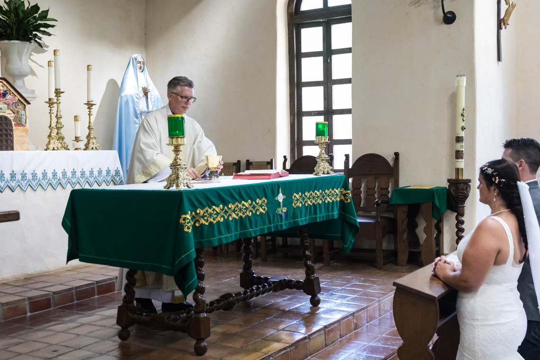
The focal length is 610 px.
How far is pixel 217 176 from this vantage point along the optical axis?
466 centimetres

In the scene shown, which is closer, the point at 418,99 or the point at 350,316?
the point at 350,316

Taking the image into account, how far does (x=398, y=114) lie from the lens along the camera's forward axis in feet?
22.4

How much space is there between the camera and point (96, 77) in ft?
26.4

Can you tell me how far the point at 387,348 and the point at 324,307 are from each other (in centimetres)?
76

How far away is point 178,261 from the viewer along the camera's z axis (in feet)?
11.3

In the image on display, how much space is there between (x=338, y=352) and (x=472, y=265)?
62.1 inches

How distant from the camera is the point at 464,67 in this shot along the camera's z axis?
639cm

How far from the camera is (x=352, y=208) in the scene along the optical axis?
520 centimetres

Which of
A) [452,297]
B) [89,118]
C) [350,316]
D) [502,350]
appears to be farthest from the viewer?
[89,118]

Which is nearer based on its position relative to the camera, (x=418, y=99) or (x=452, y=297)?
(x=452, y=297)

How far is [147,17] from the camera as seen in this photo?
28.9 feet

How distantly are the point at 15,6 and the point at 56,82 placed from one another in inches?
49.1

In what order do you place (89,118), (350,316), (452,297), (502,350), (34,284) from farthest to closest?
(89,118)
(34,284)
(350,316)
(452,297)
(502,350)

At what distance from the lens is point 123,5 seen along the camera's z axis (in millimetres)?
8482

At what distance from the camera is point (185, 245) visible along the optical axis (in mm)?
3455

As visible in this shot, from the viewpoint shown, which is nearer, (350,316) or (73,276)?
(350,316)

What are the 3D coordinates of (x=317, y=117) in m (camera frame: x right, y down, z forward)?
(0.62, -0.82, 7.91)

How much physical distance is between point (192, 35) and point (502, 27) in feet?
13.2

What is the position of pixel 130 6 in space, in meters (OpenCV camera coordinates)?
(-1.93, -2.41, 8.60)

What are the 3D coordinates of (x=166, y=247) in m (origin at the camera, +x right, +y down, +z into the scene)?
(-0.59, 0.39, 3.54)

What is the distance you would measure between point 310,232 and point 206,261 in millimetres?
2241

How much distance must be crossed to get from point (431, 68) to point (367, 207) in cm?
170
